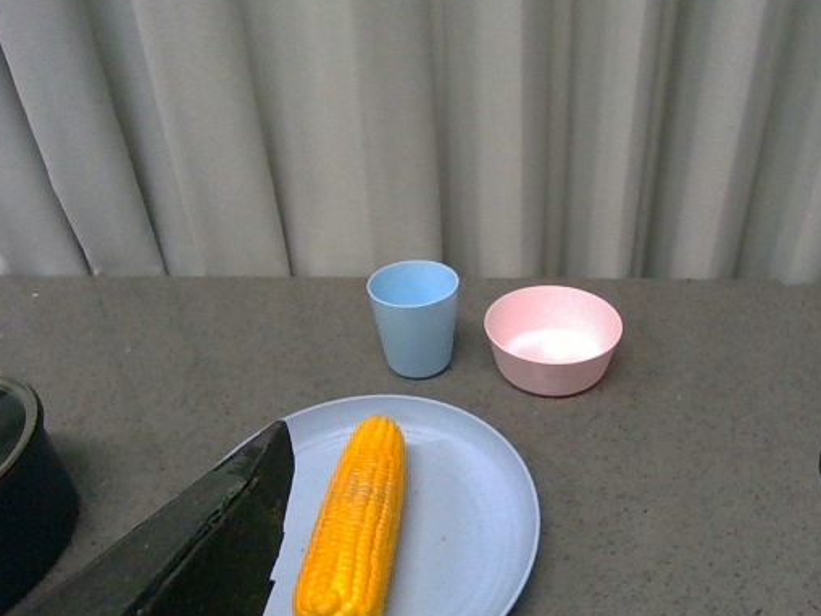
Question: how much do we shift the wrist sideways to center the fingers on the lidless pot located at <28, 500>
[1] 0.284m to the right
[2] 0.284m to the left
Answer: [2]

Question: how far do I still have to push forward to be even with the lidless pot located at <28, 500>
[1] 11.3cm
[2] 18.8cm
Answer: [2]

